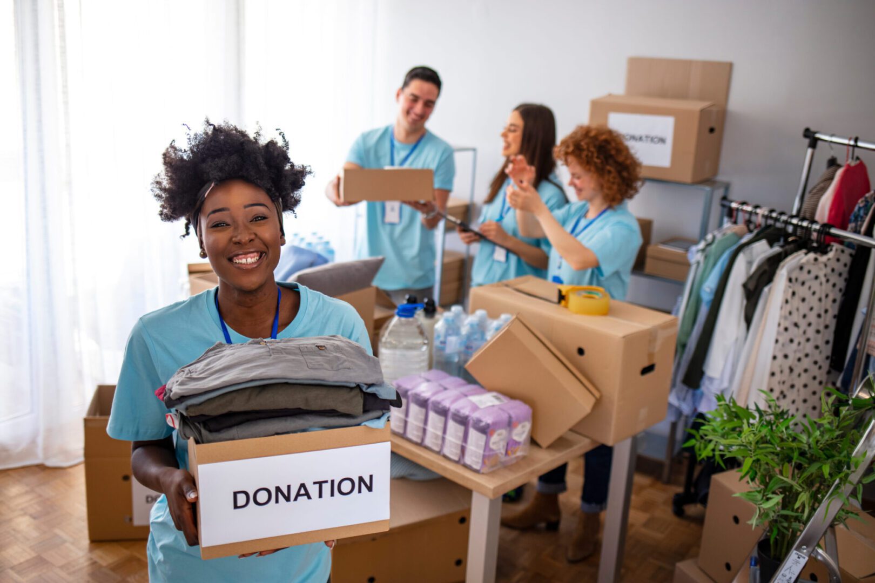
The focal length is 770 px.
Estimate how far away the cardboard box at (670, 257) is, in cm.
350.8
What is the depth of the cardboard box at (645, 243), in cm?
383.0
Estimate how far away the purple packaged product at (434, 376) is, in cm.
221.7
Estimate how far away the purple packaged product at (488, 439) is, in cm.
195.5
